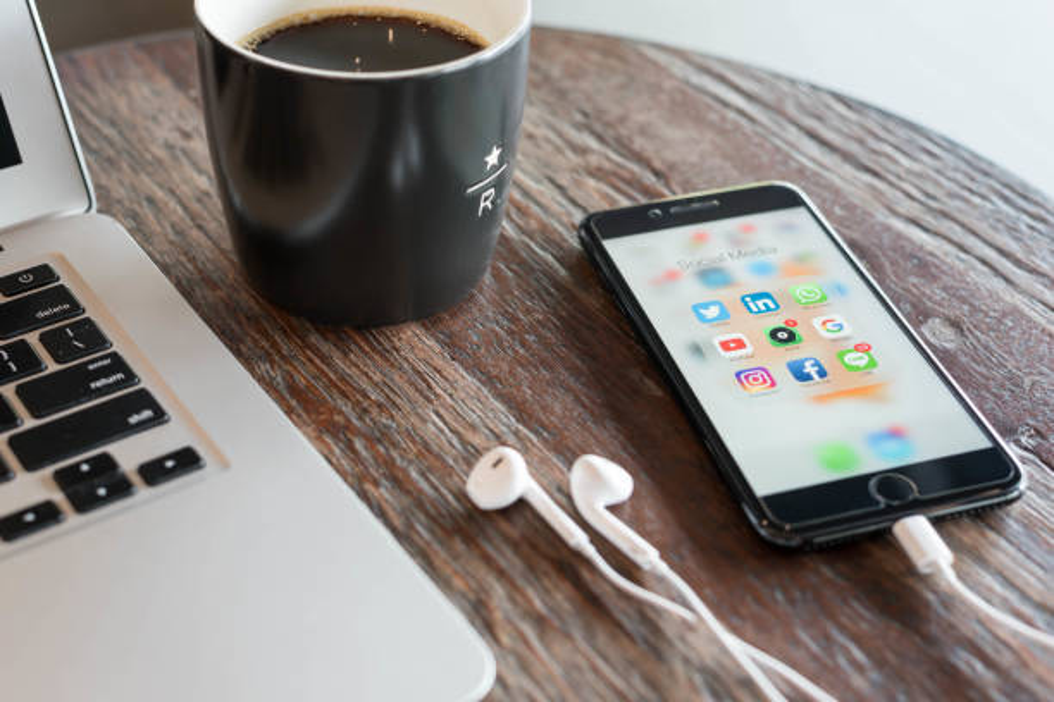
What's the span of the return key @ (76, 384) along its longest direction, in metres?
0.028

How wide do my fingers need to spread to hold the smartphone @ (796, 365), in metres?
0.064

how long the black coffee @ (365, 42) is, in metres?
0.065

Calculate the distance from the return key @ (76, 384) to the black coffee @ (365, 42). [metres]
0.120

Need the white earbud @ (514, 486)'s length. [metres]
0.035

